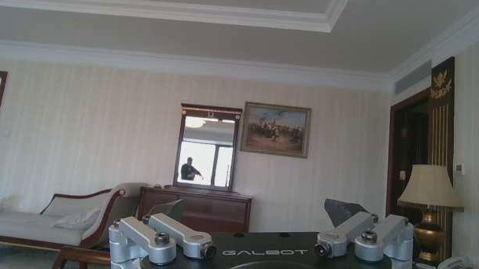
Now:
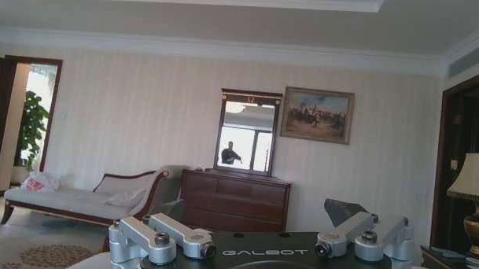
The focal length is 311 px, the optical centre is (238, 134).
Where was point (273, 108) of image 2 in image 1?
[233, 123]
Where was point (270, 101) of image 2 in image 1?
[230, 116]
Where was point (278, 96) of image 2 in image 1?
[238, 111]
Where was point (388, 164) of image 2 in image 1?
[343, 176]
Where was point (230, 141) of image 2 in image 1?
[190, 157]
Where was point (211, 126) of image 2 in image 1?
[171, 141]
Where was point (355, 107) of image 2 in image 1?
[312, 121]
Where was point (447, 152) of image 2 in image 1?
[396, 163]
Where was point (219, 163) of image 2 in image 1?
[179, 180]
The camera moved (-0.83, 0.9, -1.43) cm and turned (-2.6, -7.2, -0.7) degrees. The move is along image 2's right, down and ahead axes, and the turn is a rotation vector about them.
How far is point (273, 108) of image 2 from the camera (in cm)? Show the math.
In image 1: (233, 123)
Lens distortion: small
Without the rotation = (233, 123) rotated by (2.6, 7.2, 0.7) degrees = (272, 109)
Disparity in x = 272 - 273 = -1 px, too small to triangulate
Depth ≈ 369.5 cm
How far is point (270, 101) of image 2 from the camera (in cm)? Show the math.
In image 1: (230, 116)
Lens distortion: small
Without the rotation = (230, 116) rotated by (2.6, 7.2, 0.7) degrees = (270, 102)
Disparity in y = 102 - 101 = 1 px, too small to triangulate
Depth ≈ 369.8 cm
